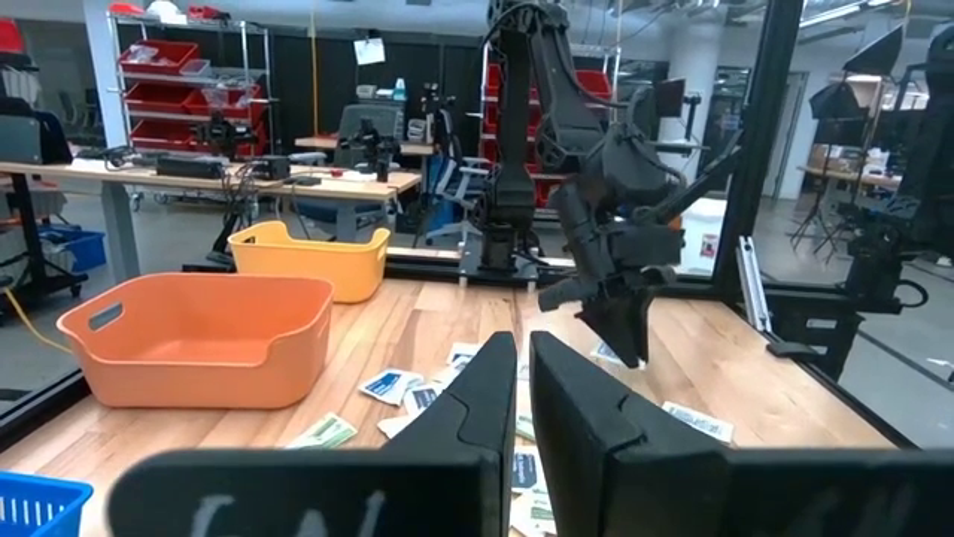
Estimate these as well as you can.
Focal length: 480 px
Ignoring left-right and up-down, how far ahead of the fingers along the approach axis is the blue bin at pixel (40, 500) (metres)? Digits only.
0.100
If I want the fingers aimed exactly at the blue bin at pixel (40, 500), how do I shift them without going forward (metres)?
left by 0.244; down by 0.145
